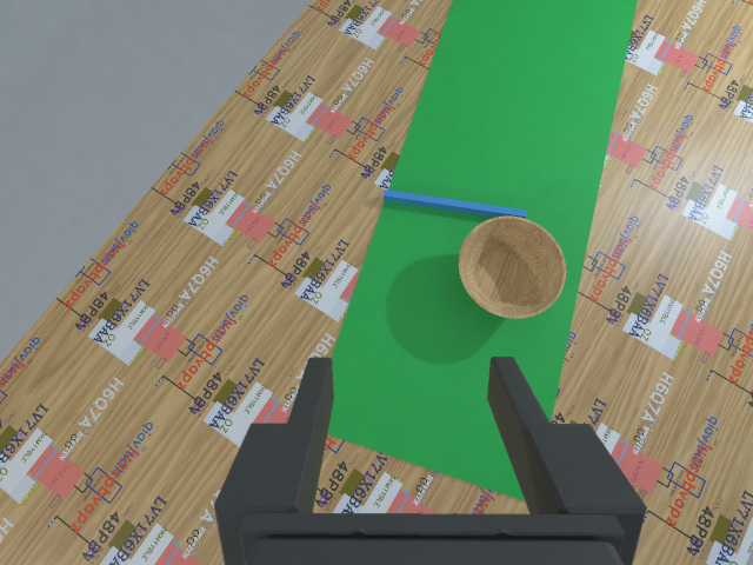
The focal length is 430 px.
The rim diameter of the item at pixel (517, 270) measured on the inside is 0.108m.
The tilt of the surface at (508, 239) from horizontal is 58 degrees.
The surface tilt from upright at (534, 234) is 26 degrees.
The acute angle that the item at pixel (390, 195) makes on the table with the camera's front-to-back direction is 79 degrees.
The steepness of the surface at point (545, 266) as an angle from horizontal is 60 degrees.
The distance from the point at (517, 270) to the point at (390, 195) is 0.172m.
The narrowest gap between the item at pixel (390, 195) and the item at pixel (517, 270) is 0.032m.
